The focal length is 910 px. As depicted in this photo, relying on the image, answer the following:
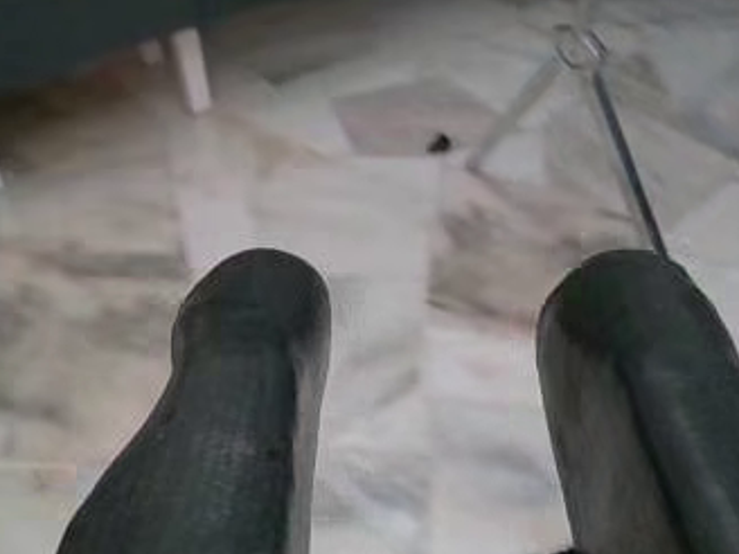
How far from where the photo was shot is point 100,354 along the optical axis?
1.069m

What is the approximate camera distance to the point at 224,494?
0.062m

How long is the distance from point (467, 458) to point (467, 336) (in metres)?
0.166

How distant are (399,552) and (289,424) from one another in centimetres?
84.9

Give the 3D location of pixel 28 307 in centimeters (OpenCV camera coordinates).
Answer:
(-42.9, 3.9, 113.1)

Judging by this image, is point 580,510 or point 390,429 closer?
point 580,510

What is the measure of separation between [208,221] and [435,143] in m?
0.353

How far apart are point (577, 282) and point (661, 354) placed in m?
0.019

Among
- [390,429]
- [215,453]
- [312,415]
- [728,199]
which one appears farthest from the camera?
[728,199]

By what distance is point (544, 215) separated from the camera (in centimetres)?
120.4

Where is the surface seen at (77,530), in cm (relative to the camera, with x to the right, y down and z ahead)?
(-2.1, 1.8, 6.4)

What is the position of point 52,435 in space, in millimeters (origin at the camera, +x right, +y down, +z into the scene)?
(-348, 175, 989)

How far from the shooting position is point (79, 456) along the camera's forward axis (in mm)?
969

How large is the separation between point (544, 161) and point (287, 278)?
123.5 centimetres

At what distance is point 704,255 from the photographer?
114.3 cm

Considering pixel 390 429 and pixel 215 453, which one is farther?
pixel 390 429

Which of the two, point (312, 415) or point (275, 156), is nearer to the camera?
point (312, 415)

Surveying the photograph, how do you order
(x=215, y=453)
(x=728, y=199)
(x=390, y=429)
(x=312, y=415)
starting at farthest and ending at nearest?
(x=728, y=199), (x=390, y=429), (x=312, y=415), (x=215, y=453)

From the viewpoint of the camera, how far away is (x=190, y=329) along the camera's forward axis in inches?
3.33

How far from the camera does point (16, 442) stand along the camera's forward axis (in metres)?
0.983

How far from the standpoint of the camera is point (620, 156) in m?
1.044

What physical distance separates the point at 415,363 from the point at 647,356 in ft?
3.173

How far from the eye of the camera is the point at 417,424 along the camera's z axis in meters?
0.980
